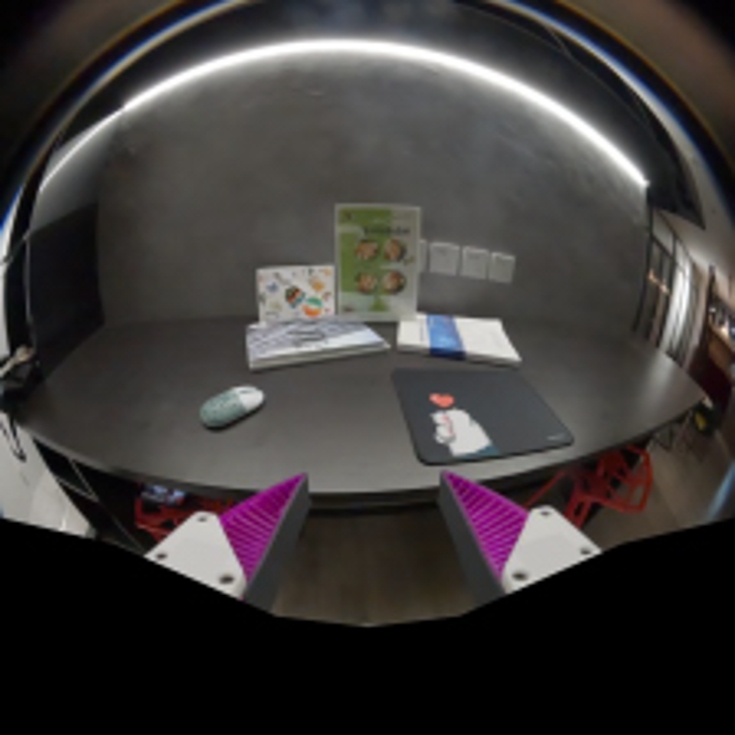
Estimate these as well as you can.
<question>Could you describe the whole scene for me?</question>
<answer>A dark table stands against a plain grey wall, with a curved strip of white light above it. On the table are a computer mouse, a mouse pad with a cartoon picture, some books or booklets, and two upright printed cards or boxes leaning near the wall. Two gripper fingers with ribbed purple sides reach in from the bottom of the view.</answer>
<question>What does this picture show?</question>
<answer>It shows a robot gripper facing a dark table that holds a mouse, a mouse pad and several printed items.</answer>
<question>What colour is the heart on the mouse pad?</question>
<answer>Red</answer>
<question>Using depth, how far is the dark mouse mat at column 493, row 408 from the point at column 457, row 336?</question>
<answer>approx. 10.4 in</answer>
